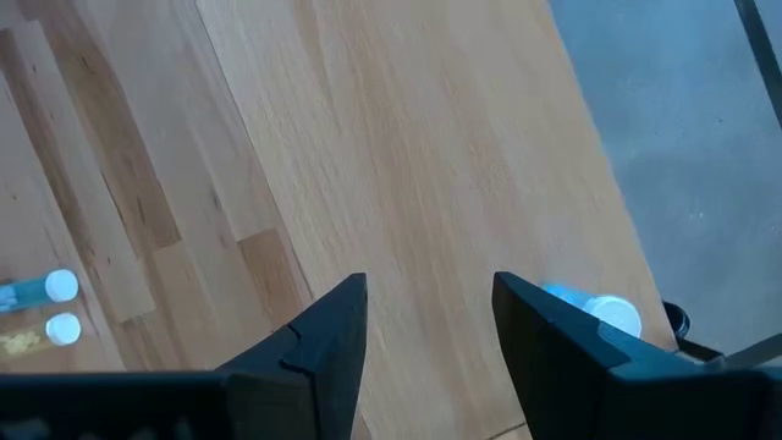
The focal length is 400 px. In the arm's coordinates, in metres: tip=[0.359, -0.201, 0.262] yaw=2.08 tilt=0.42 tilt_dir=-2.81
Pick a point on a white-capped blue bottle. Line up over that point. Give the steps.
White-capped blue bottle: pixel (28, 293)
Where the gripper would land: (401, 262)
Error right in the picture ~ -0.305 m
Error up in the picture ~ -0.033 m
Picture right, in the arm's axes = (cos(yaw), sin(yaw)) = (cos(2.08), sin(2.08)) = (-0.487, 0.873)
Picture up, in the arm's axes = (-sin(yaw), cos(yaw)) = (-0.873, -0.487)
Move = error right * picture right + error up * picture up = -0.305 * (-0.487, 0.873) + (-0.033) * (-0.873, -0.487) = (0.177, -0.250) m
Goal = tip + move = (0.359, -0.201) + (0.177, -0.250) = (0.536, -0.451) m
Length of the move = sqrt(0.177**2 + (-0.250)**2) = 0.306 m
Lined up to begin with (within 0.02 m)? 0.306 >= 0.02, so no
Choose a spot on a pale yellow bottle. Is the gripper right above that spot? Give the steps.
Pale yellow bottle: pixel (53, 334)
Where the gripper would land: (401, 262)
Error right in the picture ~ -0.281 m
Error up in the picture ~ -0.066 m
Picture right, in the arm's axes = (cos(yaw), sin(yaw)) = (cos(2.08), sin(2.08)) = (-0.487, 0.873)
Picture up, in the arm's axes = (-sin(yaw), cos(yaw)) = (-0.873, -0.487)
Move = error right * picture right + error up * picture up = -0.281 * (-0.487, 0.873) + (-0.066) * (-0.873, -0.487) = (0.194, -0.213) m
Goal = tip + move = (0.359, -0.201) + (0.194, -0.213) = (0.553, -0.414) m
Length of the move = sqrt(0.194**2 + (-0.213)**2) = 0.288 m
Lined up (within 0.02 m)? 0.288 >= 0.02, so no
